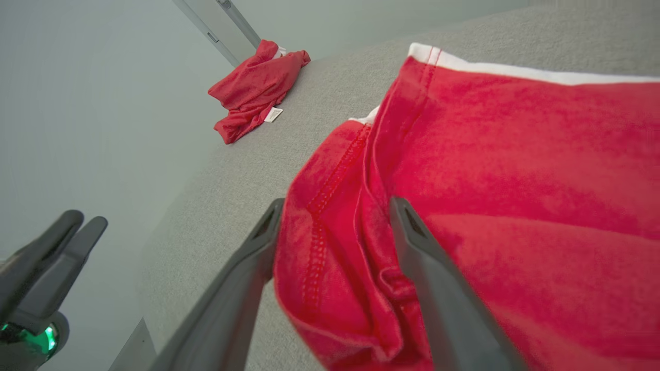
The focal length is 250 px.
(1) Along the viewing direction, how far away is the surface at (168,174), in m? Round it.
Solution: Its depth is about 0.79m.
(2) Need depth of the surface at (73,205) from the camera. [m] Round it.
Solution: It's about 0.64m away.
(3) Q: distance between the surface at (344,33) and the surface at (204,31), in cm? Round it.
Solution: Straight line: 45cm.
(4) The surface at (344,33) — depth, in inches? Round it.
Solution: I'd say 28in.
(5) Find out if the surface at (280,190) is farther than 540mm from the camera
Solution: No
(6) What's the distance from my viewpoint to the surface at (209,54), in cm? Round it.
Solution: Roughly 81cm.
